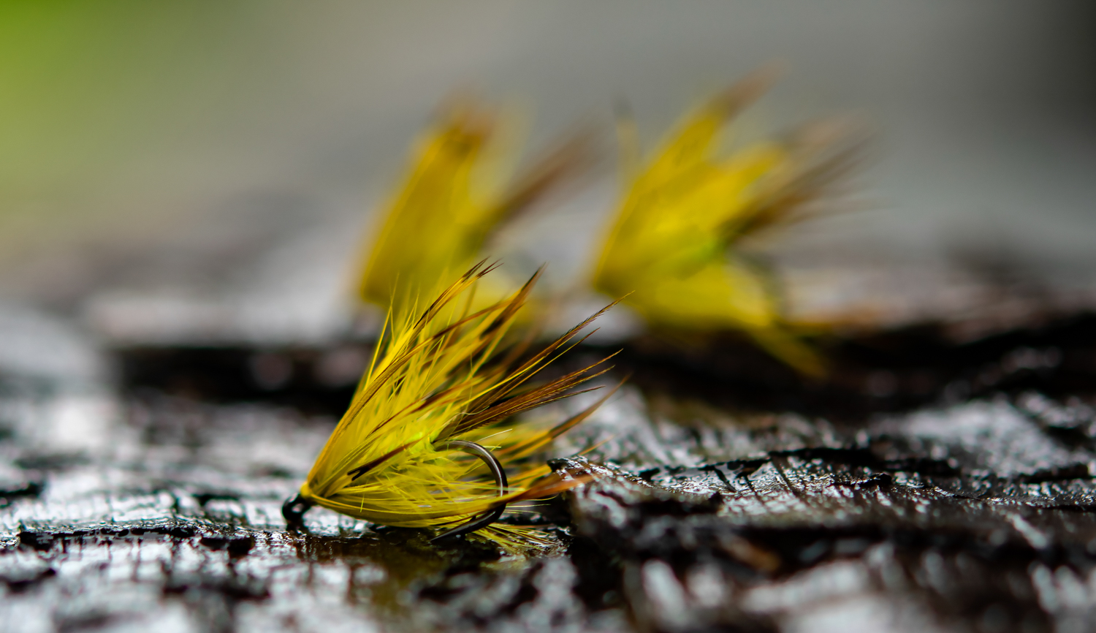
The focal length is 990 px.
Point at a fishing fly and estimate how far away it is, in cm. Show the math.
Location: (447, 420)
Edges: (289, 522), (605, 308)
Apparent span = sqrt((605 - 289)^2 + (522 - 308)^2) = 382 px
Actual span ≈ 2.2 cm
Distance from the camera = focal length * actual span / apparent span = 990 * 2.2 / 382 = 5.7 cm
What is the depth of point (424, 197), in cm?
7.6
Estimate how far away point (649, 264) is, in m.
0.07
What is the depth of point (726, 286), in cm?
7.6
